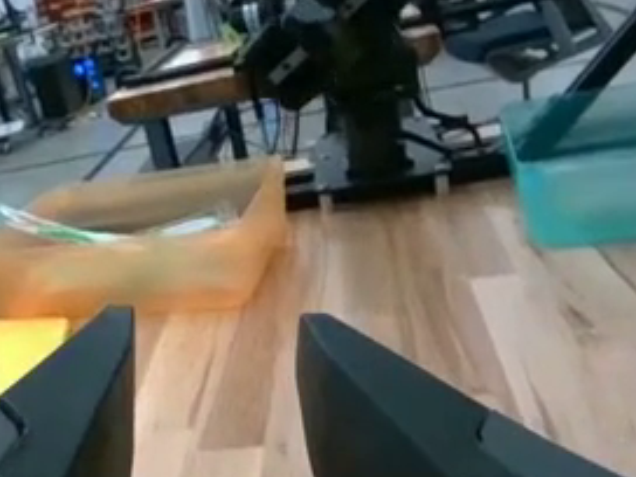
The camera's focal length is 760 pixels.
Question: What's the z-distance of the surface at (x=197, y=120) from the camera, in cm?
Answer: 216.3 cm

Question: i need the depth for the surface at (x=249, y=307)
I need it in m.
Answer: 0.588 m

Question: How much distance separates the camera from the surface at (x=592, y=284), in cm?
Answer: 53.9 cm

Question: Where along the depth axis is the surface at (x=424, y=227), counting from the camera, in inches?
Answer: 26.7 in

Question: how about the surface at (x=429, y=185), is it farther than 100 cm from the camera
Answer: no

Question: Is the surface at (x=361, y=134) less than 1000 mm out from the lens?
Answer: yes

